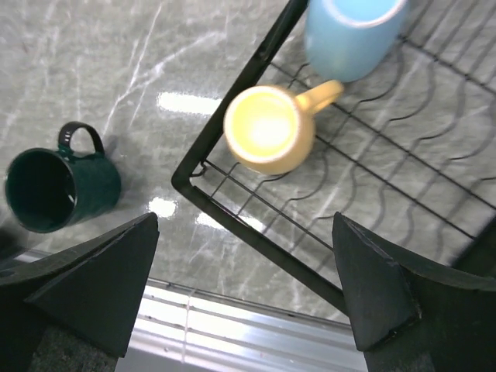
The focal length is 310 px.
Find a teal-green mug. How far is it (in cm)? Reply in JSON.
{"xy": [57, 189], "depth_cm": 36.9}
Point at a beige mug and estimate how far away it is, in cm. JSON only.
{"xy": [269, 124], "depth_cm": 22.2}
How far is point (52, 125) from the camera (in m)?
0.401
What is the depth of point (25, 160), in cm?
32.0
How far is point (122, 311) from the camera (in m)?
0.112
